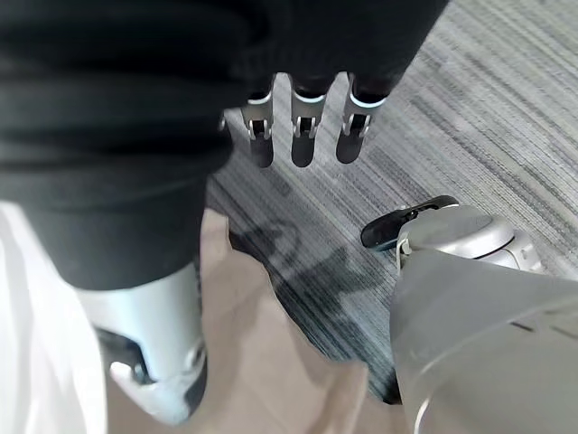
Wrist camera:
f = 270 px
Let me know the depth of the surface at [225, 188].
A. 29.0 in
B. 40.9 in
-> A
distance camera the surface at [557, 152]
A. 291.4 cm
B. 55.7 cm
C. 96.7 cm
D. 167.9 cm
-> B
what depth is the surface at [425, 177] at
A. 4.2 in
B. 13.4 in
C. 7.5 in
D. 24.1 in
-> D
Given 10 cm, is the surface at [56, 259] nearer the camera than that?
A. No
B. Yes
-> B
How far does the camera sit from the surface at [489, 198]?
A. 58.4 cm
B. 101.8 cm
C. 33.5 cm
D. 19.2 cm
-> A
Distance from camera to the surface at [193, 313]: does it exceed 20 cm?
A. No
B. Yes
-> A
